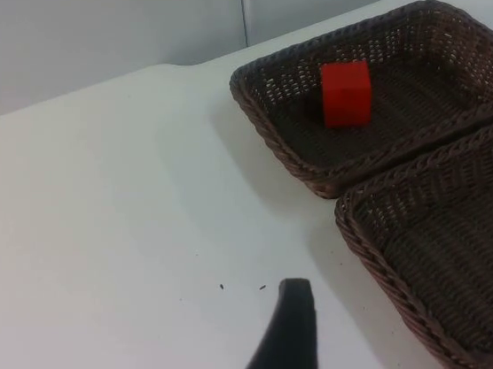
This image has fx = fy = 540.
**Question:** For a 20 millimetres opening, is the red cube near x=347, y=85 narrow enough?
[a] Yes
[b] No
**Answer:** b

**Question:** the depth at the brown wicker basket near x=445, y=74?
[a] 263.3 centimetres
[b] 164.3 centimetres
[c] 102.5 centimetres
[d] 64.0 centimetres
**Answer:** d

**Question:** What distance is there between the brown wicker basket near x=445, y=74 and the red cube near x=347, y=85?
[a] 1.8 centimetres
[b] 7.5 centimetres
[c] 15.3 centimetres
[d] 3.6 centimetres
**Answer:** c

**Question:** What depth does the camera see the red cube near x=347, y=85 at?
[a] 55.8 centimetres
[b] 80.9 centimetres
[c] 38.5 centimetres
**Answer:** a

